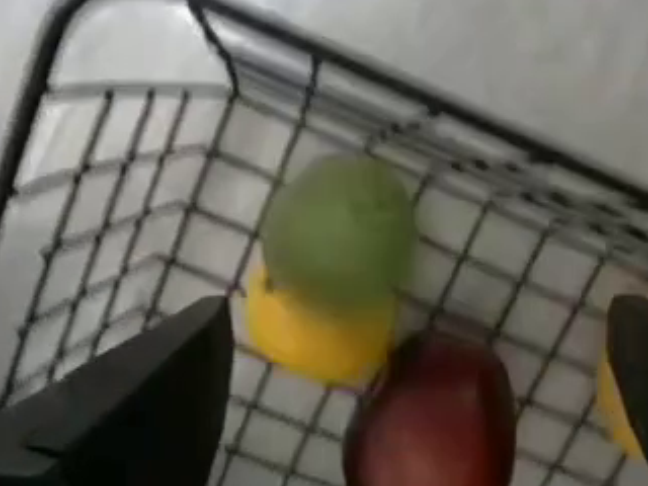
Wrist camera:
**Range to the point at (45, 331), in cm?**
29.6

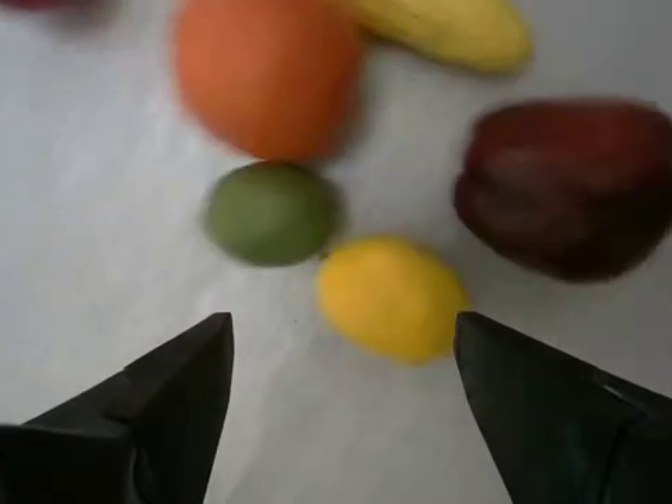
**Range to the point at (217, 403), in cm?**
9.0

